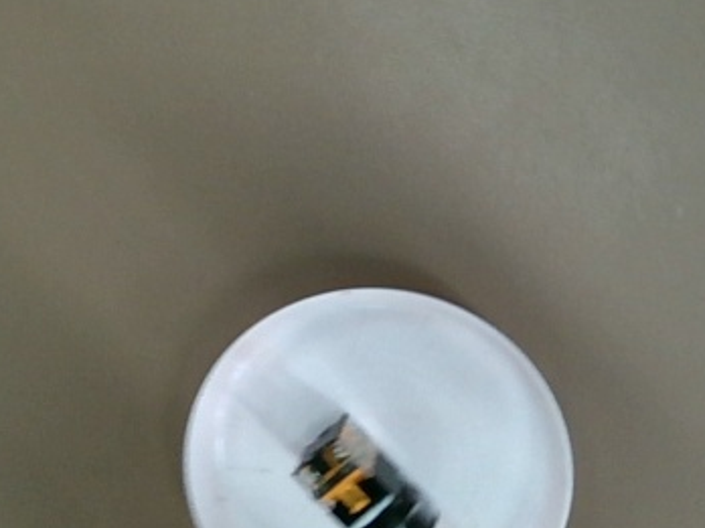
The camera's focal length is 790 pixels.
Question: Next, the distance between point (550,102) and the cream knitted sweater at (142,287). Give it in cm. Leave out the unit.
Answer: Not in view.

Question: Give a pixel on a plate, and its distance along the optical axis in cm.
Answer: (489,397), 36.6 cm

